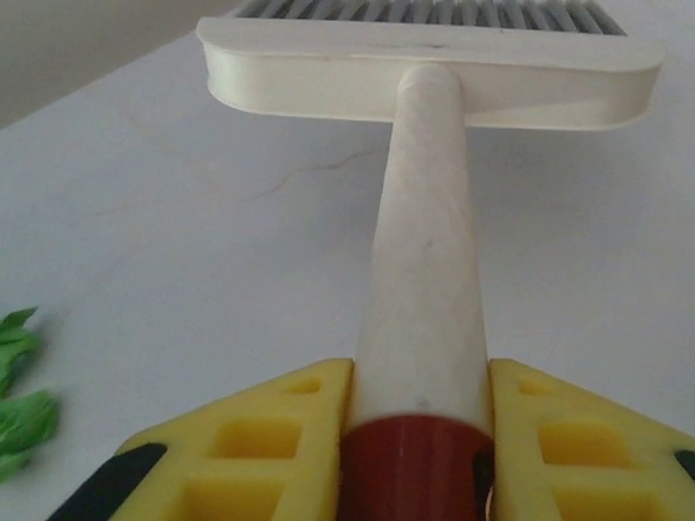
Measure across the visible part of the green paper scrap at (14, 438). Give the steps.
Actual size ≈ 3.2 cm
Edges: (5, 399), (22, 467)
Size in the image = √((22 − 5)² + (467 − 399)²) = 70 px
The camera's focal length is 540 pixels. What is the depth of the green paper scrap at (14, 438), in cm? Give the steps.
Depth = focal length × actual size ÷ size in the image = 540 × 3.2 ÷ 70 = 24.7 cm
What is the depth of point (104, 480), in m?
0.06
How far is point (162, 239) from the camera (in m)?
0.30
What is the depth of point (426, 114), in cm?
14.1
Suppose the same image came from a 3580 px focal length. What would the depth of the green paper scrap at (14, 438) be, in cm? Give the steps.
Depth = focal length × actual size ÷ size in the image = 3580 × 3.2 ÷ 70 = 163.7 cm
